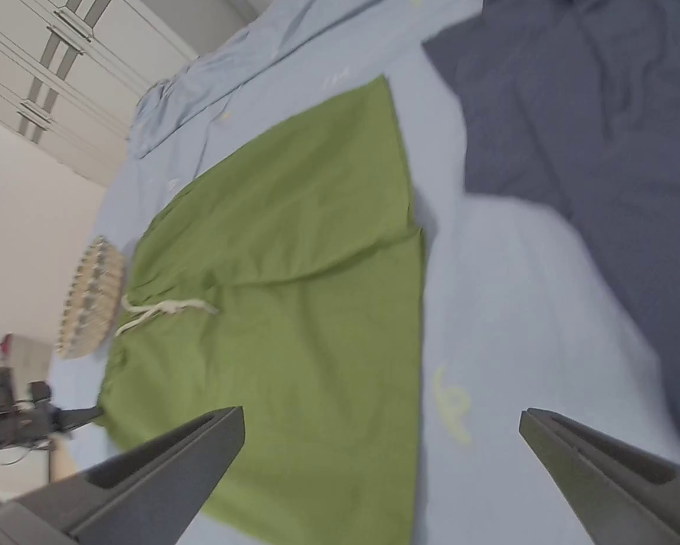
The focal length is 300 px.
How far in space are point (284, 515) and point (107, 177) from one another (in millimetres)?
2519

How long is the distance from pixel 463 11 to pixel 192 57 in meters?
1.255

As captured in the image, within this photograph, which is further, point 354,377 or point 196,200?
point 196,200

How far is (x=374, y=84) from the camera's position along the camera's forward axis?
1.142ft

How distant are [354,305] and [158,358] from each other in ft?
0.940

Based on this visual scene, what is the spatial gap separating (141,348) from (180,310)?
3.85 inches

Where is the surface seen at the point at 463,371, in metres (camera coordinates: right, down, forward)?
(0.078, 0.064, 0.180)

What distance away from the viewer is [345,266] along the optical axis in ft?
0.833

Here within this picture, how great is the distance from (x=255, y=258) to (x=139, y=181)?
0.782 meters

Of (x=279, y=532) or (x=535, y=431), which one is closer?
(x=535, y=431)

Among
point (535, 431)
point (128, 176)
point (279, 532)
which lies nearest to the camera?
point (535, 431)

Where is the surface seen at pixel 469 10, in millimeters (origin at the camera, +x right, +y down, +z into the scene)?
(174, -373, 323)

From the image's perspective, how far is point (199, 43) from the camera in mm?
1083

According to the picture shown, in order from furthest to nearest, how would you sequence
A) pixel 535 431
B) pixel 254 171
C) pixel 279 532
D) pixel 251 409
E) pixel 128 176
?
pixel 128 176 → pixel 254 171 → pixel 251 409 → pixel 279 532 → pixel 535 431

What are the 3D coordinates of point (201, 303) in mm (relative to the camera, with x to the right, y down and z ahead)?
(-161, 36, 341)

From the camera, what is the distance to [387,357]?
8.22 inches

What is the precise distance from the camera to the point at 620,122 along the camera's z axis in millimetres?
161

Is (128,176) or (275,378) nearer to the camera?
(275,378)

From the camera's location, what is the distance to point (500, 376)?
16.6cm

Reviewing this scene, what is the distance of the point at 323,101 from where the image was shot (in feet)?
1.239

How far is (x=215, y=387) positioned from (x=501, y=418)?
0.262 meters

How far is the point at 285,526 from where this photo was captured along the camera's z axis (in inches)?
7.49

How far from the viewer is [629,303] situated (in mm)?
132
